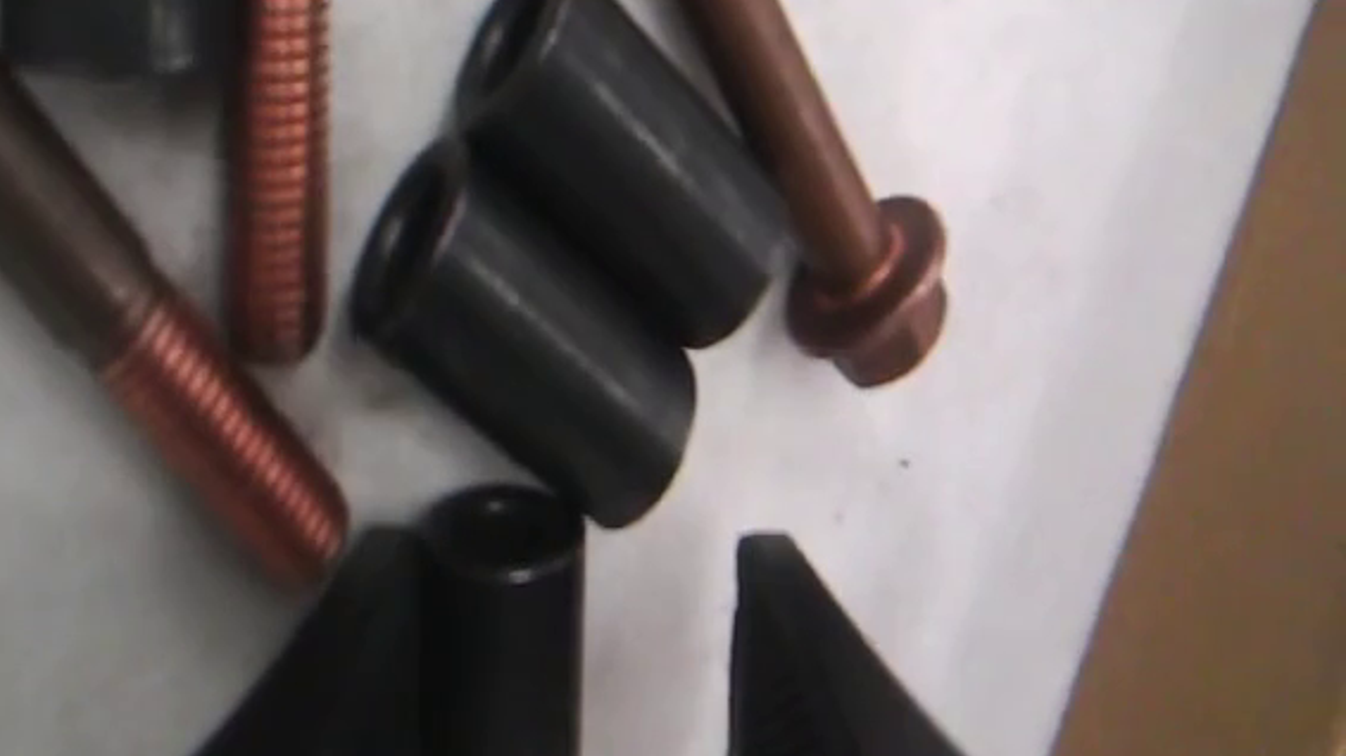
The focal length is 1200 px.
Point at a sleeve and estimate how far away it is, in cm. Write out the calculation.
Pixel: (502, 693)
Opposite edges: (419, 682), (578, 685)
Size in the image = sqrt((578 - 419)^2 + (685 - 682)^2) = 159 px
Actual size: about 1.5 cm
Depth = focal length * actual size / size in the image = 1200 * 1.5 / 159 = 11.3 cm
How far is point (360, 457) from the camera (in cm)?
12.0
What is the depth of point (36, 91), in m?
0.098
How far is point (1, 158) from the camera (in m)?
0.090
